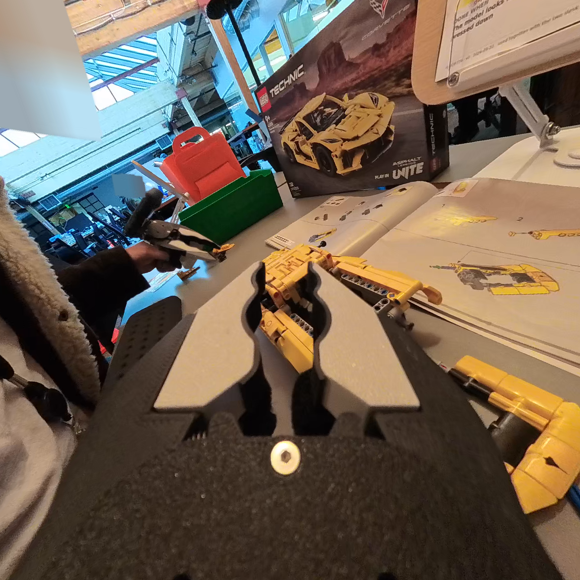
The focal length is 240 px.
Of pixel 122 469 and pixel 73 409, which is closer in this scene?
pixel 122 469

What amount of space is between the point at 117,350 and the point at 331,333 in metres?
0.400

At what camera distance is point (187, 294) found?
1.623 feet

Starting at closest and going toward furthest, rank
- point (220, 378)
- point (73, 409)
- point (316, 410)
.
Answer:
point (220, 378)
point (316, 410)
point (73, 409)

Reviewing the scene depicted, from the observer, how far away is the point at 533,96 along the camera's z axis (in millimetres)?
1369

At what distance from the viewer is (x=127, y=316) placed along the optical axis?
21.59 inches

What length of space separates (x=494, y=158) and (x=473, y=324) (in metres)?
0.346

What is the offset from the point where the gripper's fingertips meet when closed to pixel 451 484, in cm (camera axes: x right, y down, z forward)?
(3.1, 5.2, -10.6)

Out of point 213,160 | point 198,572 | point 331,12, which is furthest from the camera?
point 331,12

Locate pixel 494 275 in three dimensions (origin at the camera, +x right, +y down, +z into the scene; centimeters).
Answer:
(17.7, -1.2, 21.0)

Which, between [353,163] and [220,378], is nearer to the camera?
[220,378]

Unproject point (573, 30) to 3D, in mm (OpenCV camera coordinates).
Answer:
(213, -195, 183)

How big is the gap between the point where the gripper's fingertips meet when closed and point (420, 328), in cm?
13.3

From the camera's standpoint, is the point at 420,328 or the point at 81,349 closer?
the point at 420,328

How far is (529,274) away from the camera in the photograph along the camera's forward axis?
0.198m

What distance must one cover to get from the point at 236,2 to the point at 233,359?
3539mm

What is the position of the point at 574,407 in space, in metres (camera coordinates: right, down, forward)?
(0.144, 0.059, 0.123)

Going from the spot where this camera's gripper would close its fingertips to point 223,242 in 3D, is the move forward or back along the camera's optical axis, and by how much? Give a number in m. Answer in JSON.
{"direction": "forward", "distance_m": 0.520}

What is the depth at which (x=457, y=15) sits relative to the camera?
0.851 feet

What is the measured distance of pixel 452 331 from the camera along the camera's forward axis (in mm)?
192

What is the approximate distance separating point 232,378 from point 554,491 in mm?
152

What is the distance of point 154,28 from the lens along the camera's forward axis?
3.921 m

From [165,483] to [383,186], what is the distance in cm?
53.4

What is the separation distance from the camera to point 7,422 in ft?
0.734

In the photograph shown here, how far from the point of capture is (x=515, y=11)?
0.220m

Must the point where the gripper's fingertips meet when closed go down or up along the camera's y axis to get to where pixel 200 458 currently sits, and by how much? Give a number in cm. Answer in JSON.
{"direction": "down", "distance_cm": 4.9}

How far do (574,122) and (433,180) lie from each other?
1.967 m
